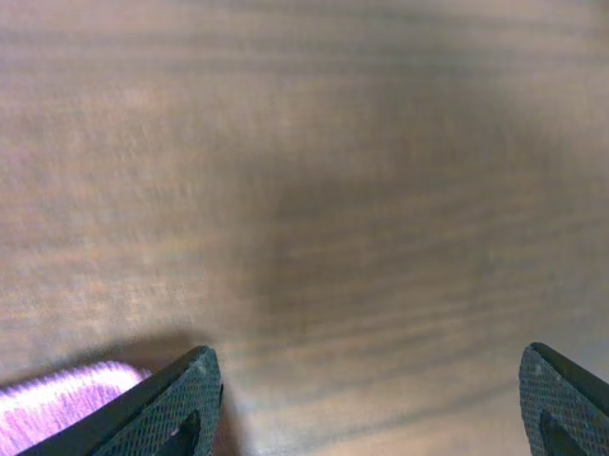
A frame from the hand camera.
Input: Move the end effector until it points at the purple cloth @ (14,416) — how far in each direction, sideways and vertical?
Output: 11.2 centimetres to the left / 3.9 centimetres down
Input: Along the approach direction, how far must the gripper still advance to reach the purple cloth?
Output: 2.1 centimetres
